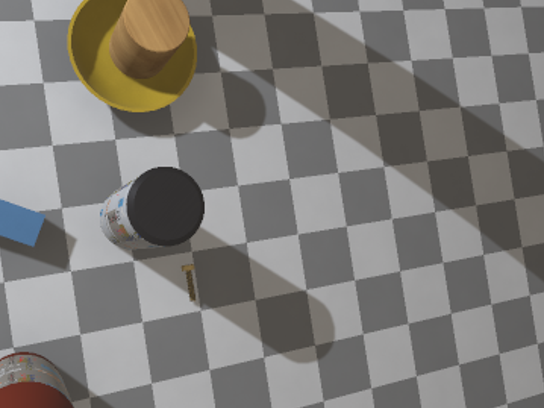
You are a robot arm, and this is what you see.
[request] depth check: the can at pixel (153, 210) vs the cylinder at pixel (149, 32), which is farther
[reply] The cylinder.
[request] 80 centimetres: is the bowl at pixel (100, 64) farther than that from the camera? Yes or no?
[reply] No.
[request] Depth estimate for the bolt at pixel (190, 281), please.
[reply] 52.0 centimetres.
